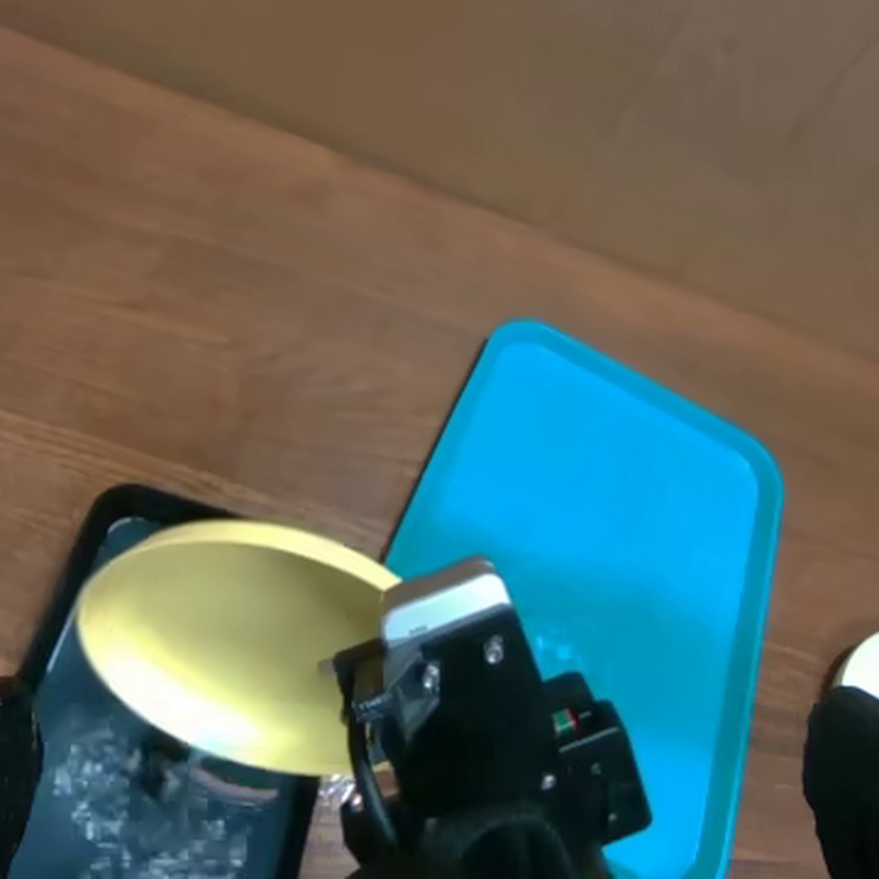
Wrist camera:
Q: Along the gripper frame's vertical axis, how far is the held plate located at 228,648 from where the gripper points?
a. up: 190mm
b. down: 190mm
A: b. down: 190mm
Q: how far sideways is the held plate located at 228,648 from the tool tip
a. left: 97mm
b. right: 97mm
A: a. left: 97mm
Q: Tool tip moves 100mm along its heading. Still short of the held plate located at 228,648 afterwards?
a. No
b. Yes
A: b. Yes
